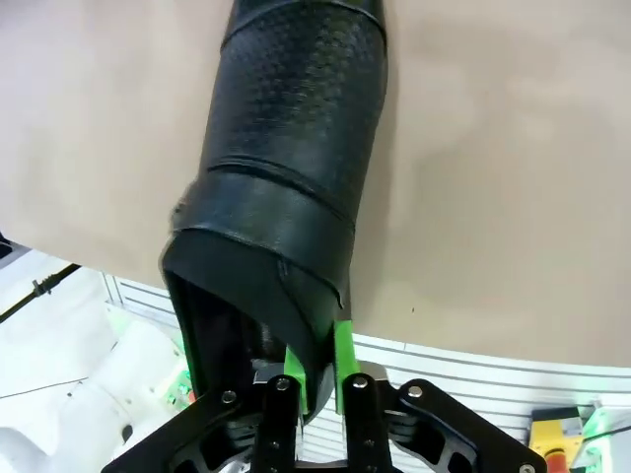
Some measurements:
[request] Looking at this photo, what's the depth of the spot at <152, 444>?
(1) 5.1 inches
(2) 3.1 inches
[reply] 2
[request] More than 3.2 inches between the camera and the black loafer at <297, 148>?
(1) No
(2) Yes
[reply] 2
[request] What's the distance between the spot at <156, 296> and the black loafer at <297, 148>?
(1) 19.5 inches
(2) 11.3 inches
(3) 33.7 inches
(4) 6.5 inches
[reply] 1
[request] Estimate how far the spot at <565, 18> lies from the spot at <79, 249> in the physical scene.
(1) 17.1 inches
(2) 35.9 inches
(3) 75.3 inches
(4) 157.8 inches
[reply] 1
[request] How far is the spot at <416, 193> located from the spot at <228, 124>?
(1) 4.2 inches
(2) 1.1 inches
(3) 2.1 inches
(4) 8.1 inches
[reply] 1
